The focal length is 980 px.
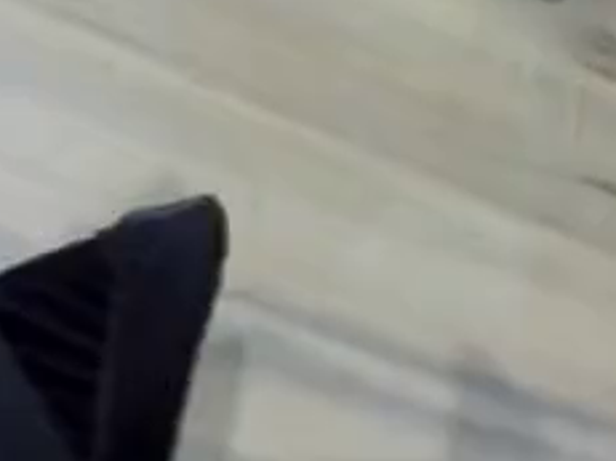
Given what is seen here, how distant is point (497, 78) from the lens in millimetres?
478

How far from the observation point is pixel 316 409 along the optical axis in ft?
1.409

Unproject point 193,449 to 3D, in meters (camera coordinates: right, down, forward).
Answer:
(-0.045, 0.088, 0.416)

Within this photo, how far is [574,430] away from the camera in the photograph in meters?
0.453

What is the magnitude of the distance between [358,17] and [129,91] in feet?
0.374

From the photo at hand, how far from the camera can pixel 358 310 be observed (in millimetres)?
441

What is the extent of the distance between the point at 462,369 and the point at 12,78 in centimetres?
23.4

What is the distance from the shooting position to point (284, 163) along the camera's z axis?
44.5 centimetres

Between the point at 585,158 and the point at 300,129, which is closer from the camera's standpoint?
the point at 300,129

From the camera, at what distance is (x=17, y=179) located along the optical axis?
42.0 centimetres

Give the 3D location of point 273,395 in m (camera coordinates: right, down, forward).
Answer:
(-0.013, 0.070, 0.427)

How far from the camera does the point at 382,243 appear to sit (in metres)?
0.449

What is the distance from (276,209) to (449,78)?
0.360ft

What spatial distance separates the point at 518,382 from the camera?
1.481 feet

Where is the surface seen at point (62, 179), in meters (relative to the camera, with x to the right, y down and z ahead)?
(-0.101, -0.022, 0.424)

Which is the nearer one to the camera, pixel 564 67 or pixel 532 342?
pixel 532 342

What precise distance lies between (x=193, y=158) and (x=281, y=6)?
85 mm

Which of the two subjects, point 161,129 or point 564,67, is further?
point 564,67

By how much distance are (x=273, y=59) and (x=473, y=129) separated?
0.102 m

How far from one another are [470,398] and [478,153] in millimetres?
116

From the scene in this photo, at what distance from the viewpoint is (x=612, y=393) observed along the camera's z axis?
1.512ft
